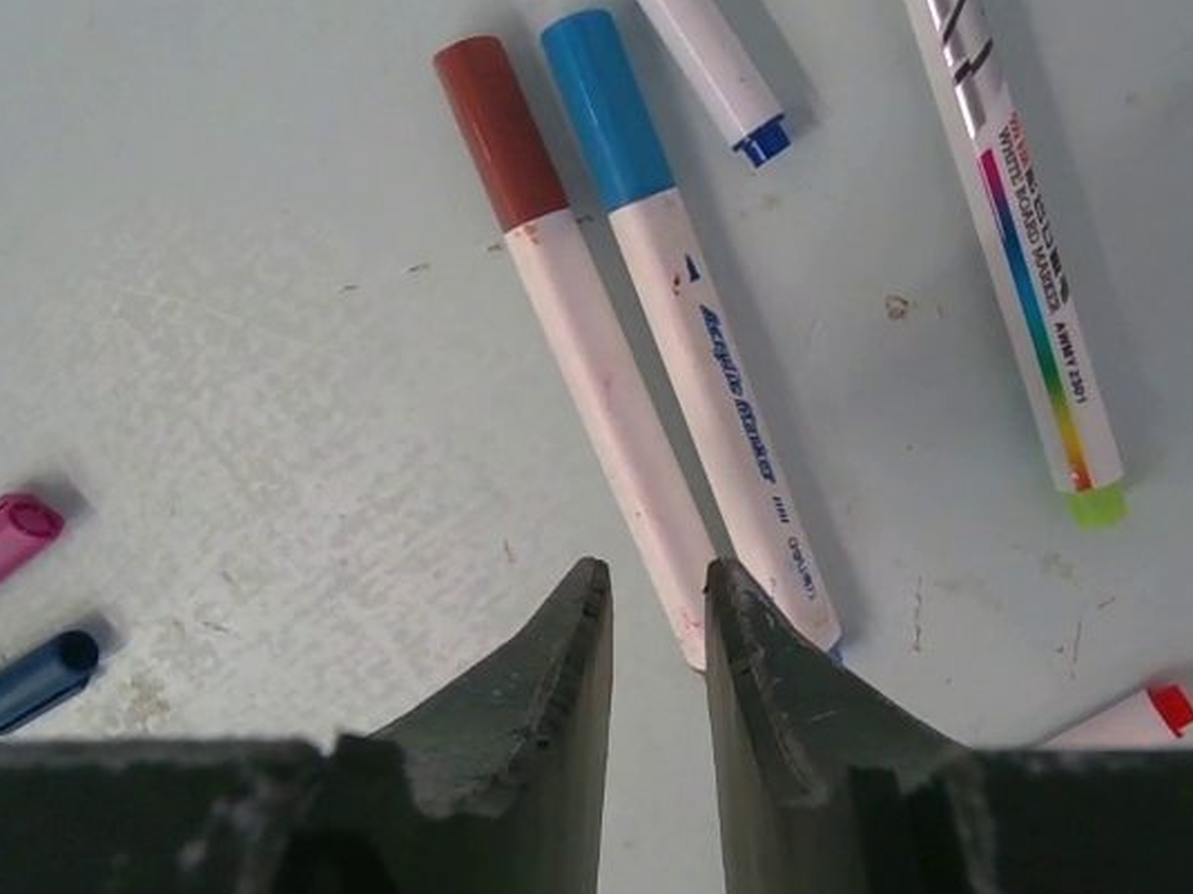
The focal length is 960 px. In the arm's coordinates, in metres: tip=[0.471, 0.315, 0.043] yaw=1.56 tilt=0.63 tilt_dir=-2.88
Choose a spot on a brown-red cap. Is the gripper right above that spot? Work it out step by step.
Brown-red cap: pixel (471, 65)
Where the gripper would land: (685, 520)
Error right in the image ≈ -0.033 m
Error up in the image ≈ 0.078 m
Image right, in the arm's axes = (cos(yaw), sin(yaw)) = (cos(1.56), sin(1.56)) = (0.011, 1.000)
Image up, in the arm's axes = (-sin(yaw), cos(yaw)) = (-1.000, 0.011)
Move = error right × image right + error up × image up = -0.033 × (0.011, 1.000) + 0.078 × (-1.000, 0.011) = (-0.078, -0.032) m
New position = tip + move = (0.471, 0.315) + (-0.078, -0.032) = (0.393, 0.283) m
Length of the move = √((-0.078)² + (-0.032)²) = 0.084 m
Lined up (within 0.02 m)? 0.084 ≥ 0.02, so no
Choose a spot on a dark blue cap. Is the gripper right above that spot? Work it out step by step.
Dark blue cap: pixel (583, 39)
Where the gripper would land: (685, 520)
Error right in the image ≈ -0.015 m
Error up in the image ≈ 0.081 m
Image right, in the arm's axes = (cos(yaw), sin(yaw)) = (cos(1.56), sin(1.56)) = (0.011, 1.000)
Image up, in the arm's axes = (-sin(yaw), cos(yaw)) = (-1.000, 0.011)
Move = error right × image right + error up × image up = -0.015 × (0.011, 1.000) + 0.081 × (-1.000, 0.011) = (-0.081, -0.014) m
New position = tip + move = (0.471, 0.315) + (-0.081, -0.014) = (0.390, 0.301) m
Length of the move = √((-0.081)² + (-0.014)²) = 0.082 m
Lined up (within 0.02 m)? 0.082 ≥ 0.02, so no
